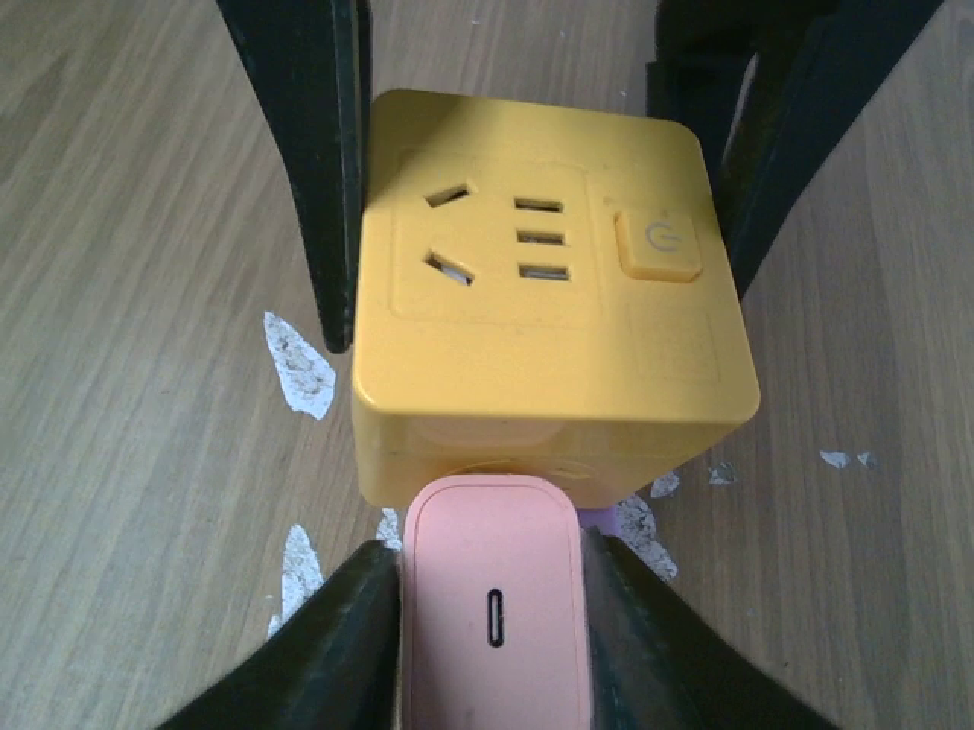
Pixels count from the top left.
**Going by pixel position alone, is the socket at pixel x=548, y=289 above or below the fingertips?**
Above

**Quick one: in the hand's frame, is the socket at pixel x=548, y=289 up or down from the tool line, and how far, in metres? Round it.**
0.04 up

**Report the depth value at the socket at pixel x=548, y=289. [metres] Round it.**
0.09

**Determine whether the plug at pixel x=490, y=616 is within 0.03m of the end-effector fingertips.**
Yes

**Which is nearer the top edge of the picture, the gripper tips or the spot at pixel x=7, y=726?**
The gripper tips

